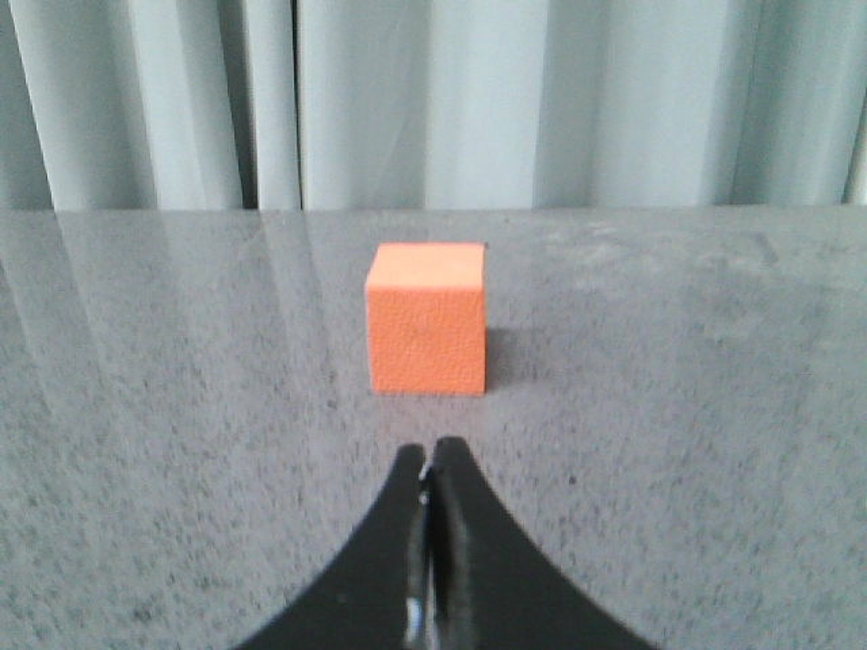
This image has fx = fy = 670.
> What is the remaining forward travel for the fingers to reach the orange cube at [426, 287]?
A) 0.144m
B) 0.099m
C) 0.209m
C
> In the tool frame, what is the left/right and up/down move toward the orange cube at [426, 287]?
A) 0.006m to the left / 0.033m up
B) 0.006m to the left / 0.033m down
B
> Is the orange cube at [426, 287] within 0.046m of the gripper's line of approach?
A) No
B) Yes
B
